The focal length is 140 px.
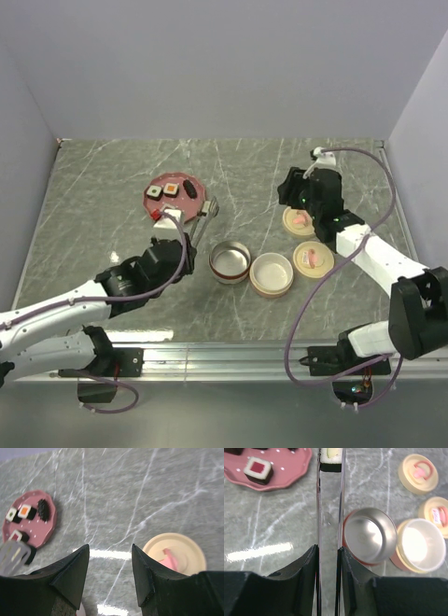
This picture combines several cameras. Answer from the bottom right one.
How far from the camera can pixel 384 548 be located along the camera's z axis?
0.970 feet

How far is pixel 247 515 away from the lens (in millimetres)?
268

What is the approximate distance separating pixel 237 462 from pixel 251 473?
0.057 metres

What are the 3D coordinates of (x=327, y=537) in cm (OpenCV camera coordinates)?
(-1.8, 1.0, 29.5)

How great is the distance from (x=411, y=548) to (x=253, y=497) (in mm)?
363

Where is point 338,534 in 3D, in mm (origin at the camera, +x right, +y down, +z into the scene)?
(5, 4, 301)

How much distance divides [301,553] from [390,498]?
10.27 inches

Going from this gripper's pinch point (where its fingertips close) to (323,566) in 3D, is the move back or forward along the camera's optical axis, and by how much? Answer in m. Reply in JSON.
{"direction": "forward", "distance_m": 0.131}

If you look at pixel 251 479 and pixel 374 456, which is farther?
pixel 374 456

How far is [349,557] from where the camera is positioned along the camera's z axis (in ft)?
0.357

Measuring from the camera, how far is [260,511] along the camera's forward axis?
27.5 cm

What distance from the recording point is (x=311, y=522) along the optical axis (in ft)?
0.965

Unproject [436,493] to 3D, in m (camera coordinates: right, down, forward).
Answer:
(0.294, -0.115, 0.396)

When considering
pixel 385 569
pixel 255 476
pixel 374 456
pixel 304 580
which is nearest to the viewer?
pixel 304 580

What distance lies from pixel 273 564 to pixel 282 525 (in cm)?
7.8

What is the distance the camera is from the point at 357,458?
1.176 feet

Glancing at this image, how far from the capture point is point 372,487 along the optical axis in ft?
1.147

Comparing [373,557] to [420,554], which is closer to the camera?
[373,557]

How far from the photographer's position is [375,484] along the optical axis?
354mm

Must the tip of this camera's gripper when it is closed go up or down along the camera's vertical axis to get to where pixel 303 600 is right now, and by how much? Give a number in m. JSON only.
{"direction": "down", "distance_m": 0.019}

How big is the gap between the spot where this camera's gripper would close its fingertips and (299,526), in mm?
156

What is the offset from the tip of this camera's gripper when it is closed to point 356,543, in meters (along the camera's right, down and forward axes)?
(0.051, 0.005, 0.147)

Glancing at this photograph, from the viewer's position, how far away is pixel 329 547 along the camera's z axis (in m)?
0.291

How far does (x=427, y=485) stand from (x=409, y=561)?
0.240 meters

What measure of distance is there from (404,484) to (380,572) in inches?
9.71

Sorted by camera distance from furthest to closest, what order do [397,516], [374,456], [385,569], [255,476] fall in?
[374,456] → [397,516] → [385,569] → [255,476]
